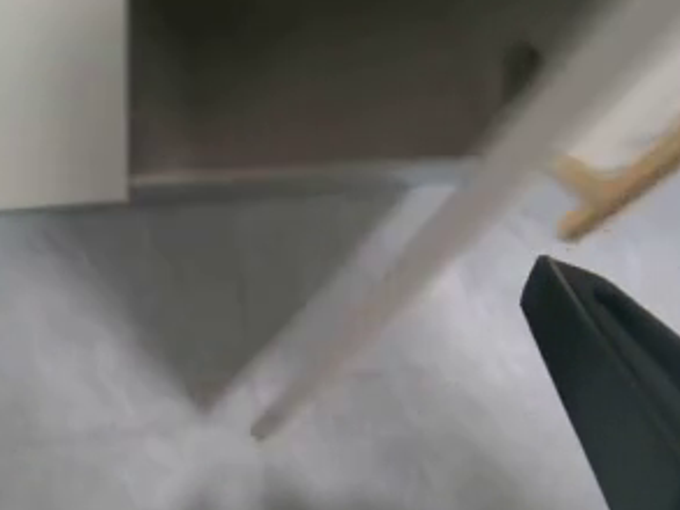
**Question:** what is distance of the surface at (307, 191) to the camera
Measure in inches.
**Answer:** 35.5

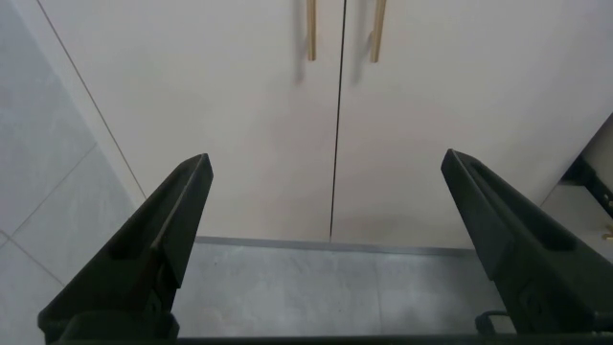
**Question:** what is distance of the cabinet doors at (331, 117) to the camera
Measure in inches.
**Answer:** 18.9

